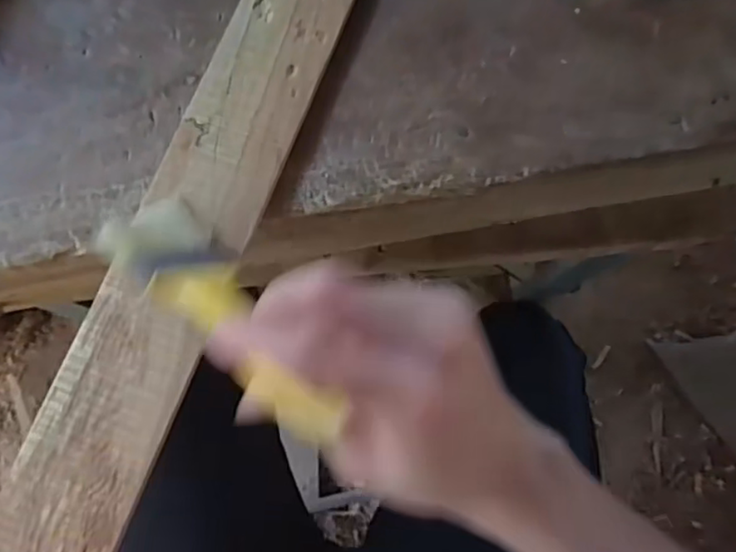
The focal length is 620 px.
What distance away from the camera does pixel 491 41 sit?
369 millimetres

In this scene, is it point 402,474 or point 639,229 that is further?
point 639,229

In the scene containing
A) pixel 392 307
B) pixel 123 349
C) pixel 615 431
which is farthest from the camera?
pixel 615 431

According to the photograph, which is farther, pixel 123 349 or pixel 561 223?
pixel 561 223

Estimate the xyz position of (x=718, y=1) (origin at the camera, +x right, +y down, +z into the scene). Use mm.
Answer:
(214, -169, 382)

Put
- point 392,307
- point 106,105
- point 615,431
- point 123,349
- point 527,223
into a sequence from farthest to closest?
point 615,431 > point 527,223 > point 106,105 > point 123,349 > point 392,307

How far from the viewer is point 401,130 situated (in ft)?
1.164

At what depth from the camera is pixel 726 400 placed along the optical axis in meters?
1.056

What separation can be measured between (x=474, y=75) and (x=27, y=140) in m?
0.261

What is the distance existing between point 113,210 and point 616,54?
1.008ft

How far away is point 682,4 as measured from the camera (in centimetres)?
37.9

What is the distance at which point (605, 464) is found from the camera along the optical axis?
42.08 inches

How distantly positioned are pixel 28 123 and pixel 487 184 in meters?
0.264

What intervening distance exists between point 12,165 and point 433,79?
0.245 metres

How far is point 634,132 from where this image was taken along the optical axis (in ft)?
1.185

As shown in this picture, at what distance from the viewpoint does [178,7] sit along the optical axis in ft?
1.192

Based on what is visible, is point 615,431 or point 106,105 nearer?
point 106,105

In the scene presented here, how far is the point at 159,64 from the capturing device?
354 millimetres

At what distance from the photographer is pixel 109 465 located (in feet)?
0.992

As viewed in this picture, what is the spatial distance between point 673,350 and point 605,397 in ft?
0.487

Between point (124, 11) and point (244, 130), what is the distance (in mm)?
112

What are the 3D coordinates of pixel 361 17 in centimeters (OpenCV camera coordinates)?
(-0.4, -15.7, 36.8)

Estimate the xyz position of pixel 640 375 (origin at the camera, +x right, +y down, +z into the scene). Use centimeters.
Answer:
(46.4, 16.7, 108.6)
